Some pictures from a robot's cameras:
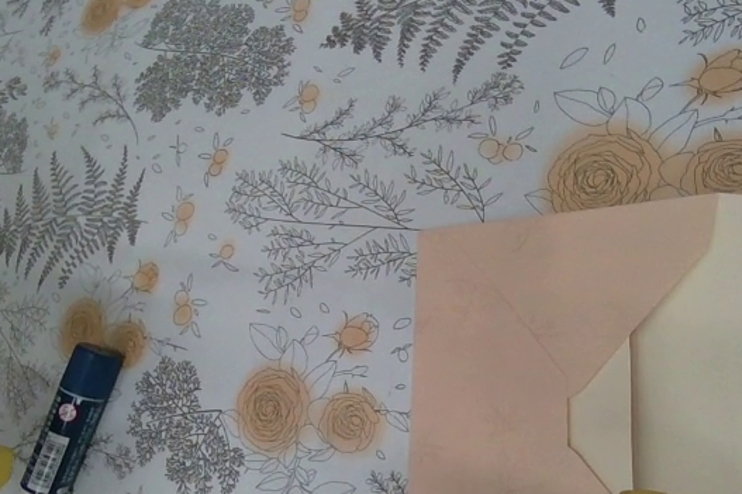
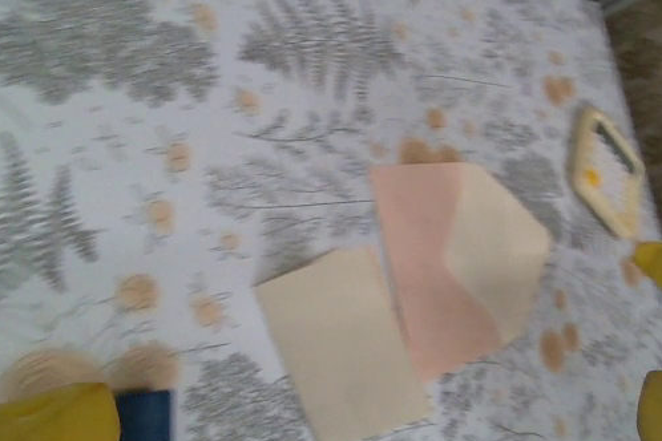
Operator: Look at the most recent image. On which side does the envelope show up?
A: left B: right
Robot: B
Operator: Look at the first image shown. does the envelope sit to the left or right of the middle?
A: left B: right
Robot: B
